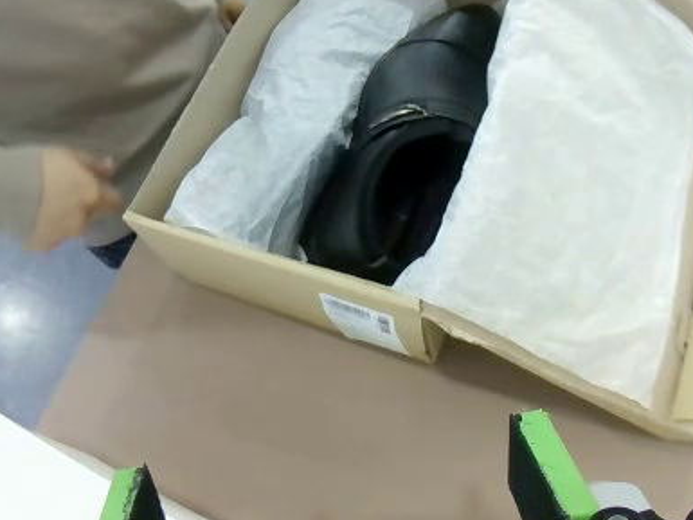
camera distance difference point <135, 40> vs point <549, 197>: 185 millimetres.
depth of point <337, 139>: 464 millimetres.
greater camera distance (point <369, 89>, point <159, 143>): Point <159, 143>.
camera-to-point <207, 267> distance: 462 millimetres.
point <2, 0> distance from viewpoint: 457 millimetres.
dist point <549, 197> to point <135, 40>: 418 millimetres.
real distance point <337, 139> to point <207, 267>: 131 millimetres.
